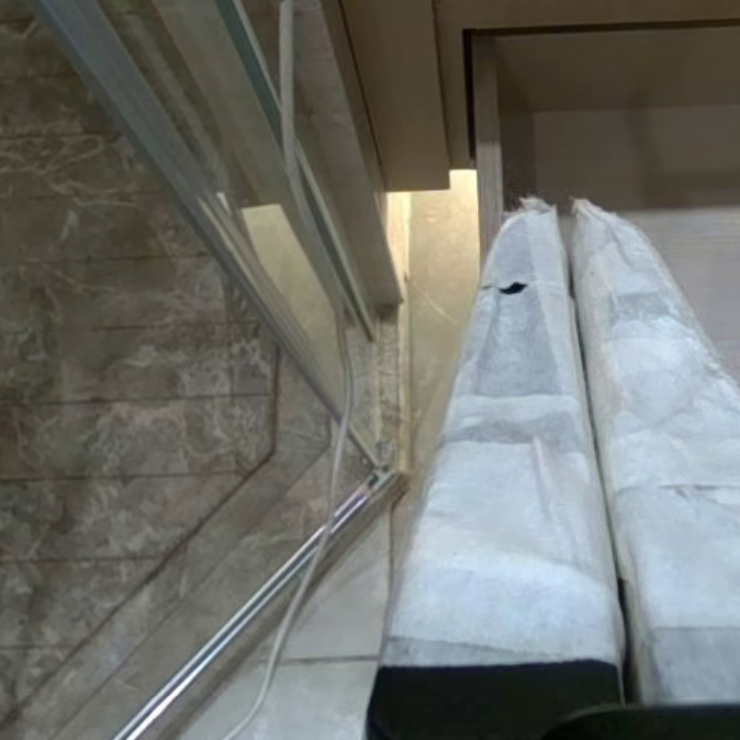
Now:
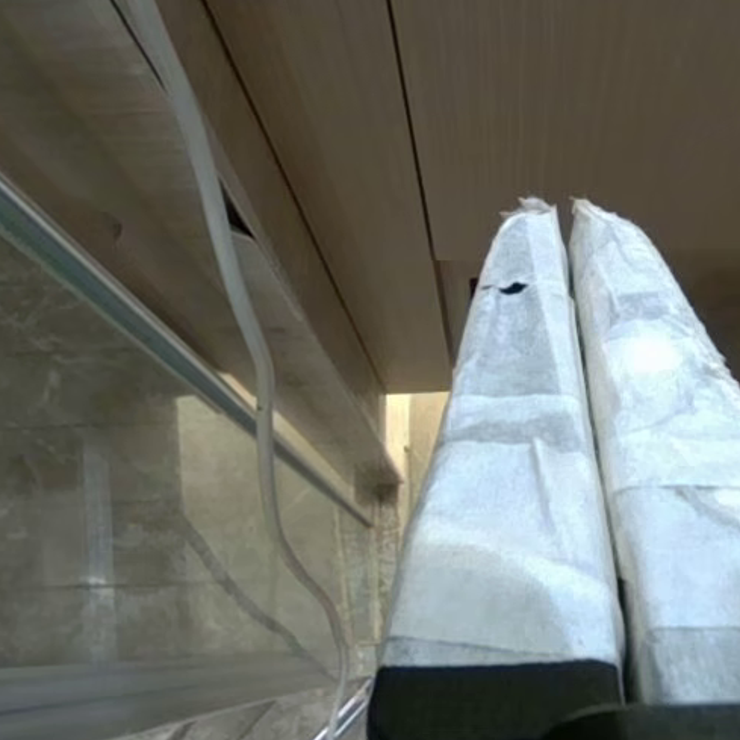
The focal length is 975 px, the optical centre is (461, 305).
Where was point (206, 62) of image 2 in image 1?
out of view
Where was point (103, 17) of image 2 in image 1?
out of view
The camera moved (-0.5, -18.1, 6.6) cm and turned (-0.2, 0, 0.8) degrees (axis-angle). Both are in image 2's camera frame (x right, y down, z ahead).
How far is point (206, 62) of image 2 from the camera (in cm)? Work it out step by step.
Same point in image 1: out of view, so can't triangulate
Depth by eye ≈ 30.6 cm
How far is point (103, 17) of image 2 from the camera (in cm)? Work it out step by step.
Same point in image 1: out of view, so can't triangulate
Depth by eye ≈ 23.3 cm
